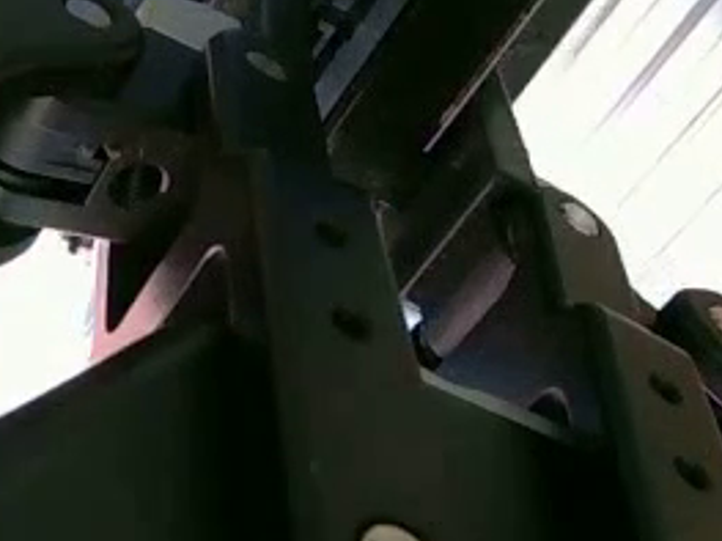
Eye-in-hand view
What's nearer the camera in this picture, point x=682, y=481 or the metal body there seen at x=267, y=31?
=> Point x=682, y=481
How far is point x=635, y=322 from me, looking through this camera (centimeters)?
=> Roughly 11.6 centimeters
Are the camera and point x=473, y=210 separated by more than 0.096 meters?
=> Yes
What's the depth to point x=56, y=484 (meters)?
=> Roughly 0.068 meters
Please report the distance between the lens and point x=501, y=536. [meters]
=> Roughly 0.084 meters
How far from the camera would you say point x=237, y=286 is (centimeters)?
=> Roughly 8.8 centimeters
